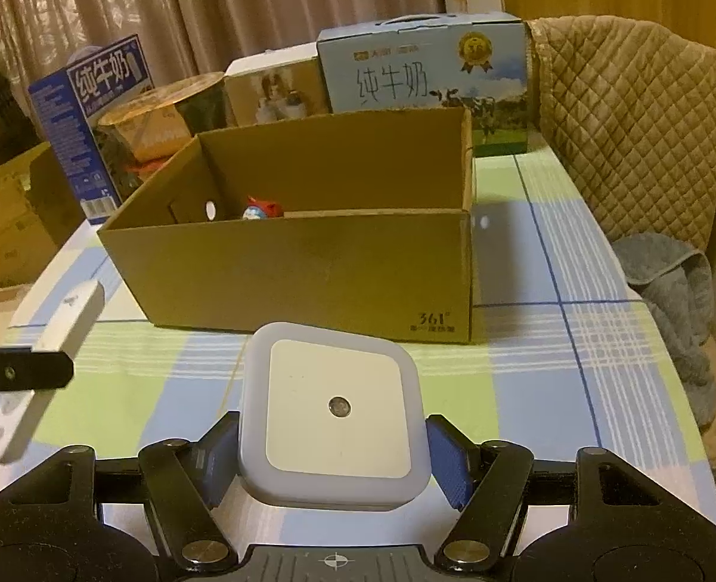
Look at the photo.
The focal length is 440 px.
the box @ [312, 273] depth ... 34.1 centimetres
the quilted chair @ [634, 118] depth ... 60.7 centimetres
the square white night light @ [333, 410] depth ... 12.5 centimetres
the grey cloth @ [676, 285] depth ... 64.1 centimetres
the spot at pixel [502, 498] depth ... 7.1 centimetres
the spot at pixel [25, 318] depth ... 51.2 centimetres
